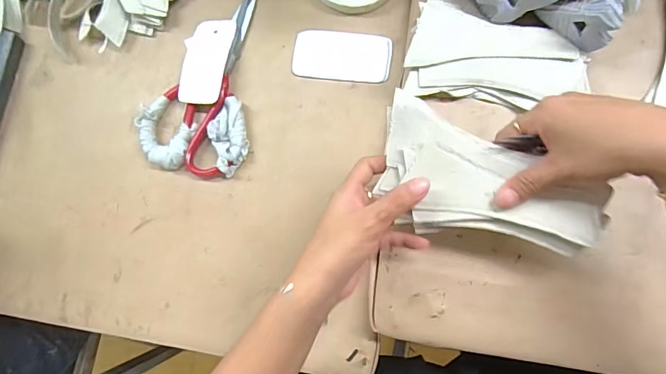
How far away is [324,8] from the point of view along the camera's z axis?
0.48 m

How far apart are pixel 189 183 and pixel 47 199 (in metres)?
0.17

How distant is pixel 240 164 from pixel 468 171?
252 millimetres

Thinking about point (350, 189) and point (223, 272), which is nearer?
point (350, 189)

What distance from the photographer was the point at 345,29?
0.48 metres

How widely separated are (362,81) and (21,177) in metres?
0.41

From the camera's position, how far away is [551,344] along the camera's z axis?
372 mm

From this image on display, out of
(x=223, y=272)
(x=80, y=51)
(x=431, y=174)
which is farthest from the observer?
(x=80, y=51)

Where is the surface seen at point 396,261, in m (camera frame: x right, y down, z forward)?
(0.063, 0.073, 0.400)

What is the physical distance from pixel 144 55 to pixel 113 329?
0.31 m

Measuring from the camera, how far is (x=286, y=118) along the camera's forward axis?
1.541 ft

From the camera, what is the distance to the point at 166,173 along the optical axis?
18.83 inches

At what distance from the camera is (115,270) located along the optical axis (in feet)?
1.55

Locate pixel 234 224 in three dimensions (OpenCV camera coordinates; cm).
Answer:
(-10.8, 4.2, 46.3)

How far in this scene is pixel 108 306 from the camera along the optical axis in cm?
46.9

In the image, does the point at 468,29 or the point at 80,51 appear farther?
the point at 80,51

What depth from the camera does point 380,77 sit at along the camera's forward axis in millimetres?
459

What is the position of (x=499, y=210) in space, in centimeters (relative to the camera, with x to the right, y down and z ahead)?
(13.2, 1.9, 32.0)

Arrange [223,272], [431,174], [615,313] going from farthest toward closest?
[223,272] → [615,313] → [431,174]

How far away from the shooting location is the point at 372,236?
0.31 metres

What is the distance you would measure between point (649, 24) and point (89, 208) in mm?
615

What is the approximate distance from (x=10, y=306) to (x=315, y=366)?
356mm

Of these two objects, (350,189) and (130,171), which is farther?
(130,171)
